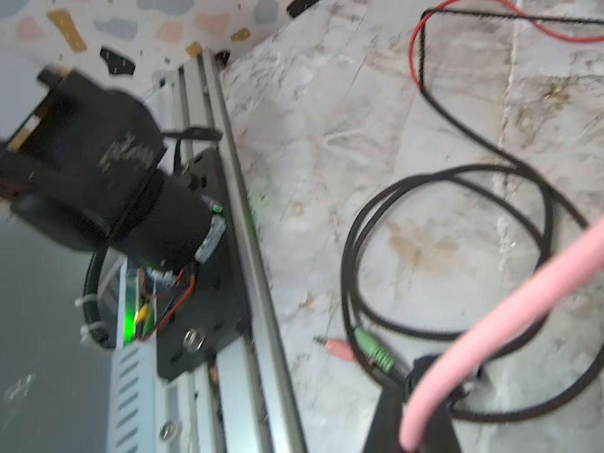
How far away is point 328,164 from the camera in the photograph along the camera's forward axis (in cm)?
35.5

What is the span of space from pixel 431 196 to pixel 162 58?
0.463 metres

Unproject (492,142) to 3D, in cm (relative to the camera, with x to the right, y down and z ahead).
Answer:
(13.3, -5.5, 27.0)

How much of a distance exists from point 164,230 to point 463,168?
0.218 m

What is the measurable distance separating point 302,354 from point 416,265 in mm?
88

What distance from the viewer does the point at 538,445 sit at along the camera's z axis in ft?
0.608

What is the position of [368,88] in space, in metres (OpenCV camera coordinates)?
(0.061, -0.119, 0.374)

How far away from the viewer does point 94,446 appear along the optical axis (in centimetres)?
34.9

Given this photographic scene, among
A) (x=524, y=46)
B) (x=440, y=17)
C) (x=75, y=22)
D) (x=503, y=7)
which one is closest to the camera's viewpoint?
(x=524, y=46)

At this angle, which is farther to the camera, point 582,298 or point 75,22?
point 75,22

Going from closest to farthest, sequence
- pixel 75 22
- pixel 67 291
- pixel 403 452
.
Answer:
pixel 403 452 → pixel 67 291 → pixel 75 22

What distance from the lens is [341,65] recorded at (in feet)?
1.356

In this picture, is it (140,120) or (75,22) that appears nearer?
(140,120)

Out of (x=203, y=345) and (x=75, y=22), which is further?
(x=75, y=22)

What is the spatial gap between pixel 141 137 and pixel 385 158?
16.6cm

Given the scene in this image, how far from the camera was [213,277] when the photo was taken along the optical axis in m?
0.351

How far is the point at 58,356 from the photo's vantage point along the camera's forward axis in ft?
1.388

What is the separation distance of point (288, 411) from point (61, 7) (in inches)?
20.13

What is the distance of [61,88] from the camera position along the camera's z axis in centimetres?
27.7

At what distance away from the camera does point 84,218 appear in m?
0.287

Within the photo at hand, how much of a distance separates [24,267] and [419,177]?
44.0 cm

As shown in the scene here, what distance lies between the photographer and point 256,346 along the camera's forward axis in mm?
317

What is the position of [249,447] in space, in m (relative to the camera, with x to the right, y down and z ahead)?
(-0.025, 0.117, 0.278)
